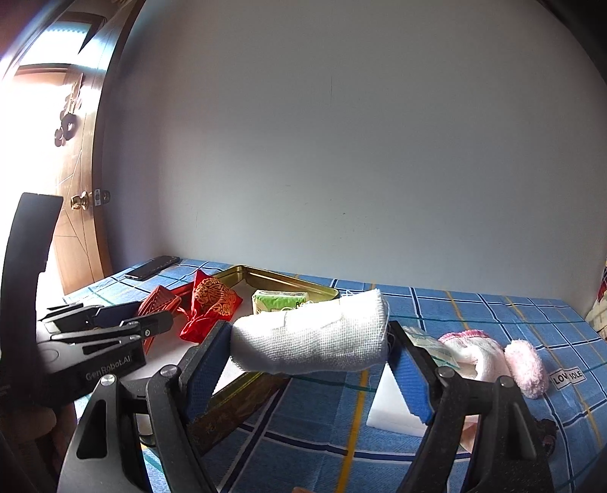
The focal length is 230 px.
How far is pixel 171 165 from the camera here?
52.0 cm

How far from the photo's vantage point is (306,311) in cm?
10.7

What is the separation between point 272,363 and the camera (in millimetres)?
100

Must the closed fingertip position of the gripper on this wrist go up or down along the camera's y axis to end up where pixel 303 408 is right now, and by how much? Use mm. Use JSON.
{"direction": "down", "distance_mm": 96}

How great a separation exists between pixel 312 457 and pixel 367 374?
0.374ft

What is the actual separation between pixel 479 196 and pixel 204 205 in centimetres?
61.2

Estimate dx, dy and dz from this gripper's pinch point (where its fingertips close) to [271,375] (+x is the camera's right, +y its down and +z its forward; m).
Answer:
(-0.032, 0.064, 0.057)

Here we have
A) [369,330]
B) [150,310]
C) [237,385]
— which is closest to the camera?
[369,330]

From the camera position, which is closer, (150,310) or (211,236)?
(150,310)

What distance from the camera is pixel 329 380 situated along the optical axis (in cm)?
21.5

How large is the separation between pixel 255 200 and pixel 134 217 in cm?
48.5

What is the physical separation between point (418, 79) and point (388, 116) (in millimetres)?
114

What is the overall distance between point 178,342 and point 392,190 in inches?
16.66

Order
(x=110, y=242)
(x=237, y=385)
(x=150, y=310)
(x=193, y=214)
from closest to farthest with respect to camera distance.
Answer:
(x=237, y=385), (x=150, y=310), (x=193, y=214), (x=110, y=242)

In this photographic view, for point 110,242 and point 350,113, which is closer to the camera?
point 350,113

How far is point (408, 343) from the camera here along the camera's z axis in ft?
0.29

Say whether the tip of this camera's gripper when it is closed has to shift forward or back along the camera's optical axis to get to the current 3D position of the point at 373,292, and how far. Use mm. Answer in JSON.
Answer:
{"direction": "back", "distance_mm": 25}

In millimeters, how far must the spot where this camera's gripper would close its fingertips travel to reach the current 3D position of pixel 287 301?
148

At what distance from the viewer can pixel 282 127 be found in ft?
1.38

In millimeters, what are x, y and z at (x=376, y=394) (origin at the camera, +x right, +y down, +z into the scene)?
(60, 113, 168)

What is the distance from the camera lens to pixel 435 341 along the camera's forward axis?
0.20m

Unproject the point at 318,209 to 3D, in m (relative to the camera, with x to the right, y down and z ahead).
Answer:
(0.023, -0.103, 0.451)

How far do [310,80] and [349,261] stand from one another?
388mm

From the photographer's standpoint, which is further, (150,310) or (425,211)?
(425,211)

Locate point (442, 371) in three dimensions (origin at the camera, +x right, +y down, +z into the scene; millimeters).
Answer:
(50, 41, 68)

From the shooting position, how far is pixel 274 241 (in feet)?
1.63

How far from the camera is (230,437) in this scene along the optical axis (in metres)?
0.14
